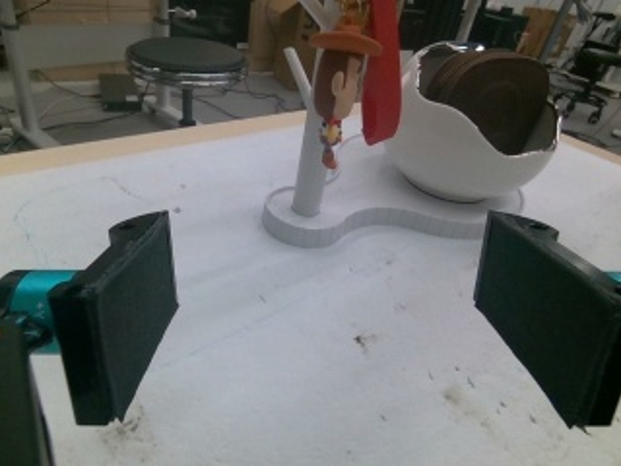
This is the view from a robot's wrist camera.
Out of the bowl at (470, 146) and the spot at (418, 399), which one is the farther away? The bowl at (470, 146)
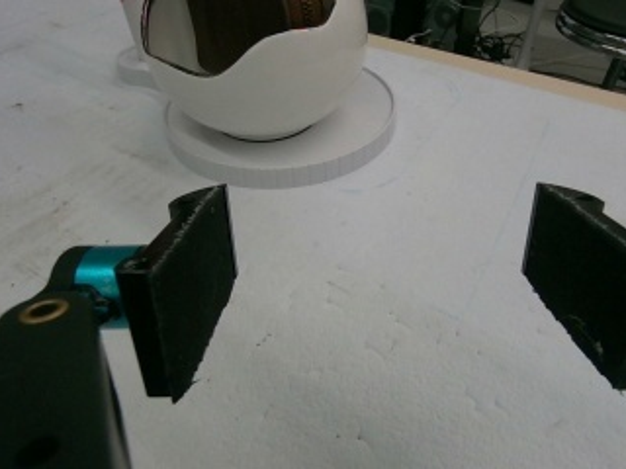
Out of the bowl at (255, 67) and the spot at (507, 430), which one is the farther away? The bowl at (255, 67)
